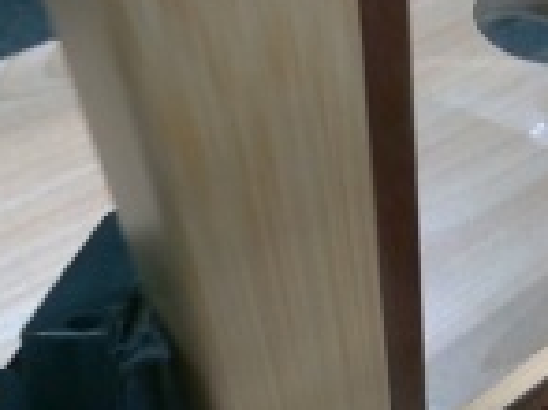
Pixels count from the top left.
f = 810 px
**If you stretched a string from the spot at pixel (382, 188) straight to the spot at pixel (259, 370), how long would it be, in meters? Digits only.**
0.02

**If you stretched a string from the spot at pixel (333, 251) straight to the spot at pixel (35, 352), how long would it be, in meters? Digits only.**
0.03

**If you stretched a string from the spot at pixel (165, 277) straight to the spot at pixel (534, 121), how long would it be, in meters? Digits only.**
0.24

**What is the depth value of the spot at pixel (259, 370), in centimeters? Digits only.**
7

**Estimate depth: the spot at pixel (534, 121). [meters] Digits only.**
0.28

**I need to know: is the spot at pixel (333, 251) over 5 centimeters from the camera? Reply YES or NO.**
YES

